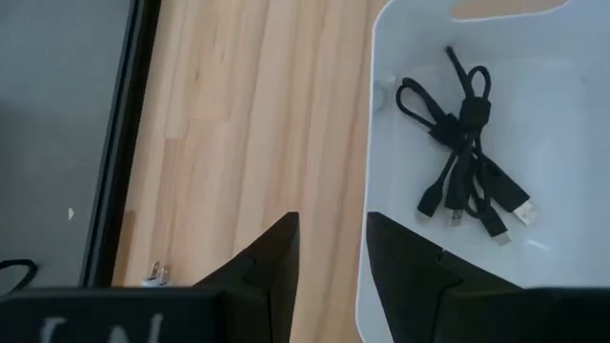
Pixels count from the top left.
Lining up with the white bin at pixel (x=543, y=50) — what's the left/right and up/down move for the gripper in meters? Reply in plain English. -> To aim the arm at the white bin, jog it 0.144 metres to the right and 0.063 metres up.
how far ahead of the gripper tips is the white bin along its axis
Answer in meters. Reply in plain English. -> Looking down the gripper's axis, the fingertips are behind the white bin by 0.119 metres.
